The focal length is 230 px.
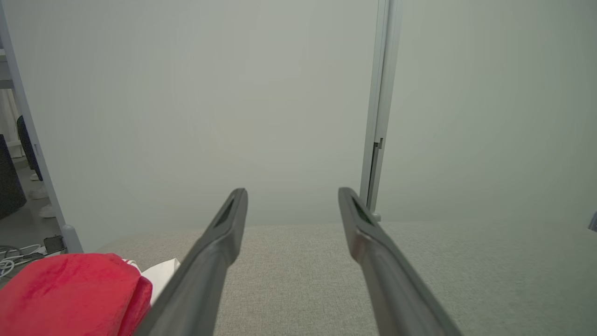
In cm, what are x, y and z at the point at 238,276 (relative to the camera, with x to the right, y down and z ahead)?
(-8.3, 16.2, 32.3)

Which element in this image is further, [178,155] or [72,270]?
[178,155]

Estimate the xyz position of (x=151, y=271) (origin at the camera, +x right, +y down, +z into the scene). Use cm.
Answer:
(-19.6, 14.6, 30.2)

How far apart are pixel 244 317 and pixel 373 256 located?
0.26m

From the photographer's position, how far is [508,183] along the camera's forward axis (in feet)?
2.55

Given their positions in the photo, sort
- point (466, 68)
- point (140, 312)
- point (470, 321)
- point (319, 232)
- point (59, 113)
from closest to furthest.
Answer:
point (140, 312) < point (470, 321) < point (319, 232) < point (59, 113) < point (466, 68)

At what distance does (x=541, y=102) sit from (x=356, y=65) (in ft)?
2.07

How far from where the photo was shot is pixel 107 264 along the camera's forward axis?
0.22 meters

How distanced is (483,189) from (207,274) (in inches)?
38.81

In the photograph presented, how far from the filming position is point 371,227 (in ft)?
0.26

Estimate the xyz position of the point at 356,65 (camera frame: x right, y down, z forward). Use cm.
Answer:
(16.4, -27.5, 64.4)

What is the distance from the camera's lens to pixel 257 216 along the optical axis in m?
0.74

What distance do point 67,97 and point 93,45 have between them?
0.16 metres

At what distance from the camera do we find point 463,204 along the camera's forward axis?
79.7 cm

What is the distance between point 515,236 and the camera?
0.43 metres

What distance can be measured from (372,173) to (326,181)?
0.517ft

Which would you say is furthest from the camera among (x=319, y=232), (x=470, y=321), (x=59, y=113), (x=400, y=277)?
(x=59, y=113)

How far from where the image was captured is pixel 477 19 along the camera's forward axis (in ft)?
2.08

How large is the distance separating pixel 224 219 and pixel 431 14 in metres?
0.80

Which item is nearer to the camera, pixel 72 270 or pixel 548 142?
pixel 72 270

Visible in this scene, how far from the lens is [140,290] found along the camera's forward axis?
20.2 cm

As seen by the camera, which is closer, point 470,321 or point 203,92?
point 470,321

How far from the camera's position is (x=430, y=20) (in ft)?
2.07
